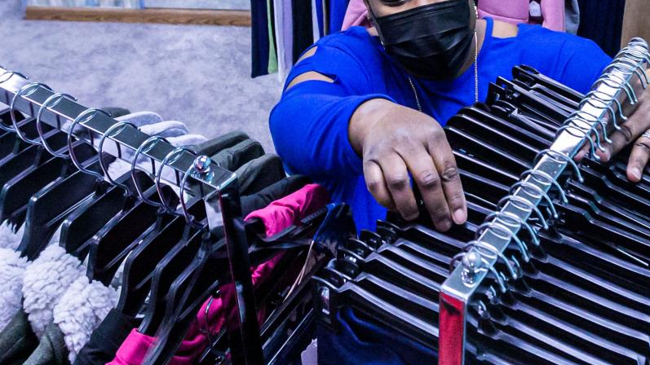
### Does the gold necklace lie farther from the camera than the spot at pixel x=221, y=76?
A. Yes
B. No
B

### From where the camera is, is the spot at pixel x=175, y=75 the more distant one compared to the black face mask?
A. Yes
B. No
A

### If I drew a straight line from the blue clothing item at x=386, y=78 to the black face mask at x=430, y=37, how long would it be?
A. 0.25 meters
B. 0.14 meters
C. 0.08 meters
B

